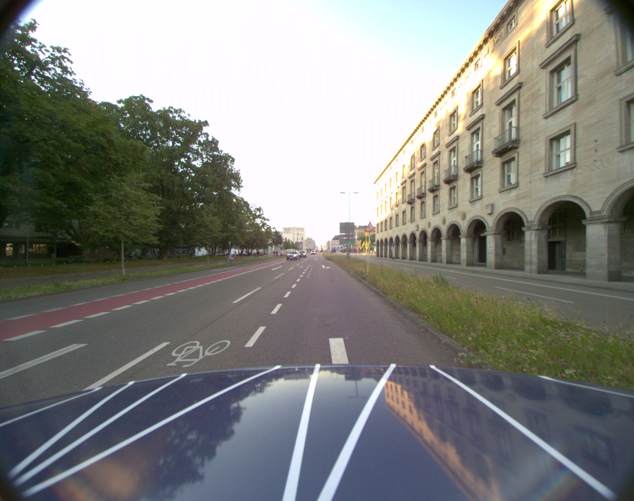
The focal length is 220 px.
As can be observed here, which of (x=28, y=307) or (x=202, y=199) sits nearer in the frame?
(x=28, y=307)

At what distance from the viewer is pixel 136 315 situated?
20.5 feet

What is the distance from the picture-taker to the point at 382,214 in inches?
2077

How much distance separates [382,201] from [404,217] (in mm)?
14656

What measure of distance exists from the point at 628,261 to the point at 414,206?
23551 millimetres

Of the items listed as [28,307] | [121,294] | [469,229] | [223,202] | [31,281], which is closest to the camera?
[28,307]

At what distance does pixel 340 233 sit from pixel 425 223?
493 inches

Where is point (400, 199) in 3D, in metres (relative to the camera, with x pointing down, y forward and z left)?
(-9.92, 41.34, -15.21)

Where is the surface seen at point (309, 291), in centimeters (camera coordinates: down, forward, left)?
(159, 909, 35)

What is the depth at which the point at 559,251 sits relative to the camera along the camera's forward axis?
17.5 metres

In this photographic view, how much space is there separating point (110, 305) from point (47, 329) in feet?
8.26

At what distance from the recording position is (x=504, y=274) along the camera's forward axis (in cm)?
1591

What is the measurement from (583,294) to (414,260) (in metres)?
26.2

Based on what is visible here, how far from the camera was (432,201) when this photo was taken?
2938 centimetres

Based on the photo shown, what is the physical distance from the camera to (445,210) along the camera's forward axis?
26.2 metres

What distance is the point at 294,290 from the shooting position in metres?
9.49

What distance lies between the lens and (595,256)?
1186 centimetres

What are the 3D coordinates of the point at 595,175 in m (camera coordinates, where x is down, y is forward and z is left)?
(-4.13, 11.86, -14.75)

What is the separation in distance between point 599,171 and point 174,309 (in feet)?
67.6

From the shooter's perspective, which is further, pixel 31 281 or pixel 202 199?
pixel 202 199

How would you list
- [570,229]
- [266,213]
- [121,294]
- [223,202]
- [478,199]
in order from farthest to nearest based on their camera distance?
[266,213]
[223,202]
[478,199]
[570,229]
[121,294]

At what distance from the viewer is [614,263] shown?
11409mm

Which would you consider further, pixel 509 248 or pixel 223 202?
pixel 223 202
